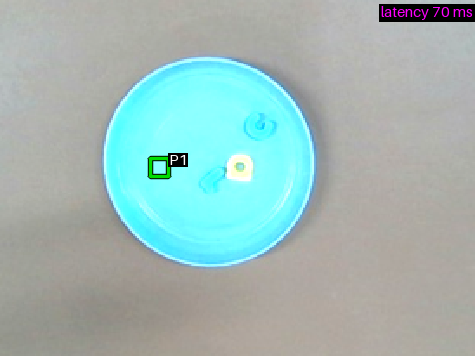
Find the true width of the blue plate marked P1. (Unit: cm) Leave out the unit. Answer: 19.9
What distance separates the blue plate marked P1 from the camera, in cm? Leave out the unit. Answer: 57.4
